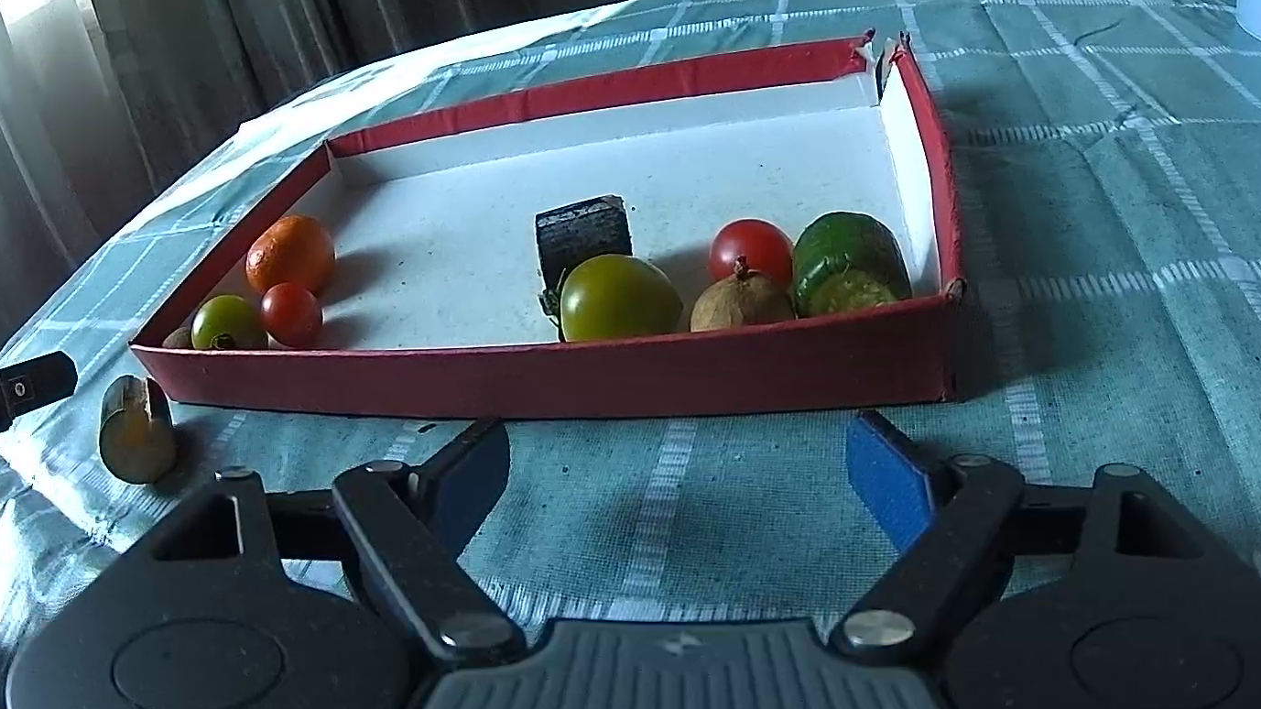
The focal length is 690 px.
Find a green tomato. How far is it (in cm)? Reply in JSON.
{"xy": [612, 297], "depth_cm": 18.9}
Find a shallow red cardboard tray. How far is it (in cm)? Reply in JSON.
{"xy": [733, 103], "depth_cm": 31.9}
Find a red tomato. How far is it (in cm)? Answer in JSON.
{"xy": [291, 313], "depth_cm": 23.9}
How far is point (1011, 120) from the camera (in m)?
0.277
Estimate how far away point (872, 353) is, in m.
0.157
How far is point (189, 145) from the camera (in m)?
0.834
